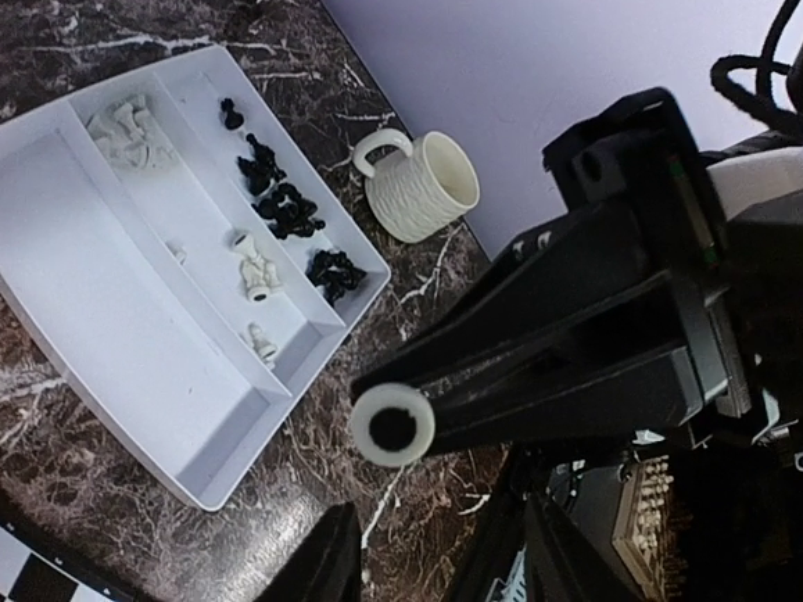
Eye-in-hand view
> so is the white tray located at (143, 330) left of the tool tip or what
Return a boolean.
True
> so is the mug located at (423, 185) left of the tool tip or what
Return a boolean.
True
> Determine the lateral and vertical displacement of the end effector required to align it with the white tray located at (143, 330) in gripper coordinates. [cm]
19.2 cm to the left, then 5.8 cm down.
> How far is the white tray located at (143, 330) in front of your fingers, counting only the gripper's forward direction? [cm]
Around 16.8 cm.
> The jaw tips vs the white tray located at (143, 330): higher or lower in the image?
Lower.
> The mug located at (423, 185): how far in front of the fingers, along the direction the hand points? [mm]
Around 393 mm.
